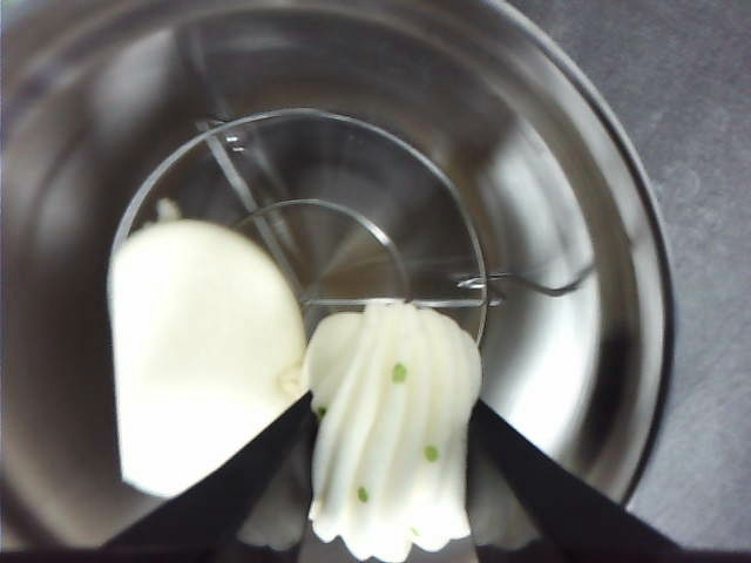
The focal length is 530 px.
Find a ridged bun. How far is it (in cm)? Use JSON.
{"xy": [393, 441], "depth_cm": 9.9}
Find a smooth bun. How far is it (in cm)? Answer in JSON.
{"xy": [198, 351], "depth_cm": 17.1}
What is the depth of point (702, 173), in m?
0.237
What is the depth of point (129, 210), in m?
0.184
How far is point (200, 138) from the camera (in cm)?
18.8
